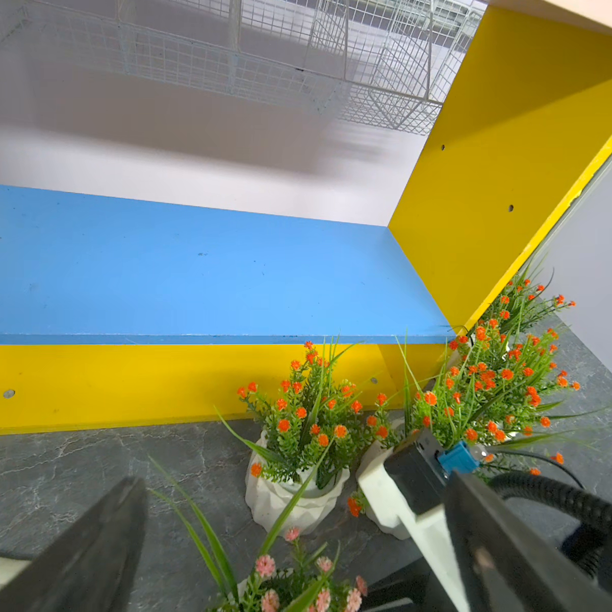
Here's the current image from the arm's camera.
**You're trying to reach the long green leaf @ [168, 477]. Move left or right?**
left

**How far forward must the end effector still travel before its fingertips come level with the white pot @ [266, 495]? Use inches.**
5.2in or so.

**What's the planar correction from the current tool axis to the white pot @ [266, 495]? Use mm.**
Move the gripper 18mm to the left and 189mm down.

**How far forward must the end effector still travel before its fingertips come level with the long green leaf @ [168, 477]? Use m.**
The long green leaf @ [168, 477] is 0.172m ahead.

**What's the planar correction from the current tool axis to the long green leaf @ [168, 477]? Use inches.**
Move 4.7in to the left and 8.5in down.

